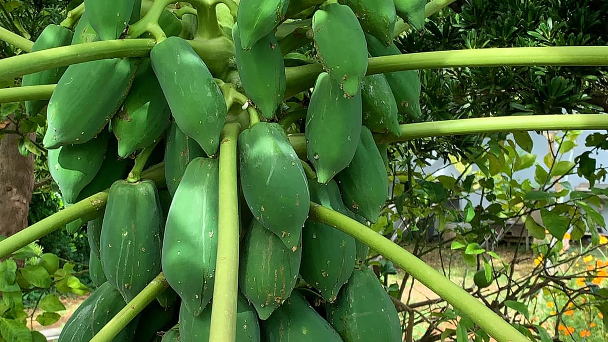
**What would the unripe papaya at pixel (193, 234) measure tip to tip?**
0.180 m

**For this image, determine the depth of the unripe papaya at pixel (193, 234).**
1.350 m

